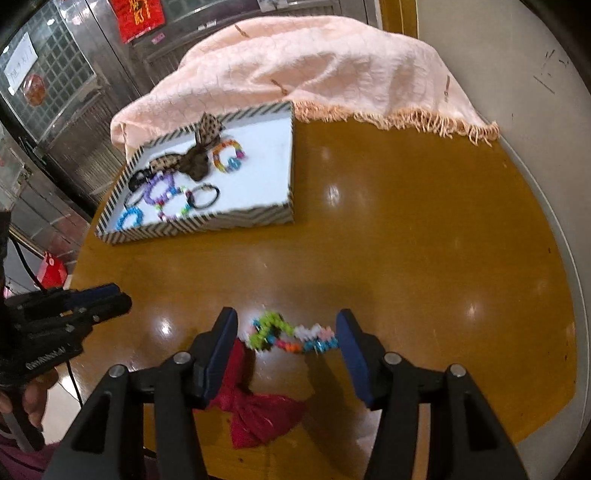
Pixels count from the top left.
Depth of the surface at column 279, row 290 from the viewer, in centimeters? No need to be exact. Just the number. 22
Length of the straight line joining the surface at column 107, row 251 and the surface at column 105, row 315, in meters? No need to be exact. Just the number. 0.26
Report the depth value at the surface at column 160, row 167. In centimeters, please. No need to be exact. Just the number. 32
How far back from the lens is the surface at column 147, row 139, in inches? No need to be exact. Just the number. 16
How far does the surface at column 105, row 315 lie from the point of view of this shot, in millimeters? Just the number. 125
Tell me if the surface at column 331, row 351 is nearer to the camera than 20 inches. yes
